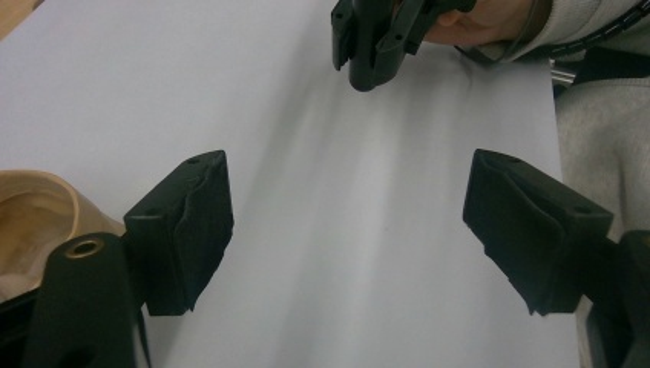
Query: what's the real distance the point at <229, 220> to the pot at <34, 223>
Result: 15.8 cm
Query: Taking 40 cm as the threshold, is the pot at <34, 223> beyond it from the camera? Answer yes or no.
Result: No
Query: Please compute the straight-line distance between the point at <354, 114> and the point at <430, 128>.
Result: 6.3 cm
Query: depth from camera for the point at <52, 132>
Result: 25.9 cm
